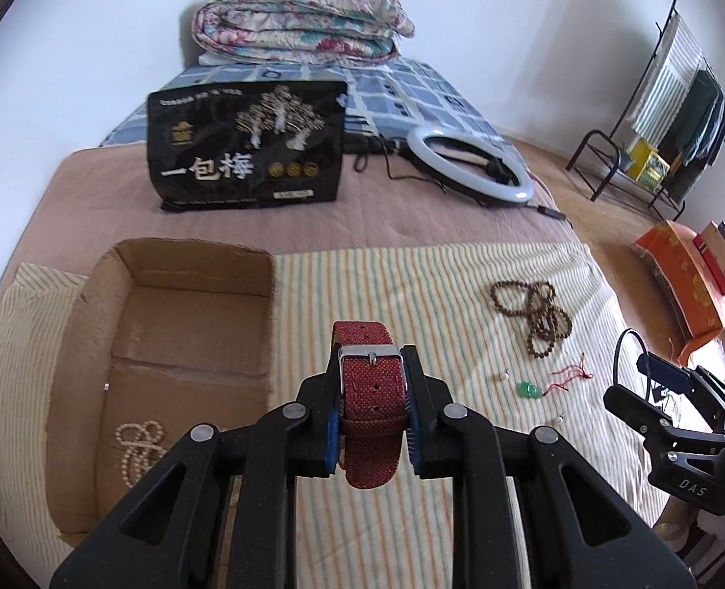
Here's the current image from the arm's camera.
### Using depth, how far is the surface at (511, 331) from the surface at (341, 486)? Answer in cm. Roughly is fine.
23 centimetres.

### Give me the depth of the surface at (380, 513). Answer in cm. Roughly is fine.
19 centimetres.

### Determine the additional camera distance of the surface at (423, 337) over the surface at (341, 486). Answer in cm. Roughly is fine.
9 centimetres.

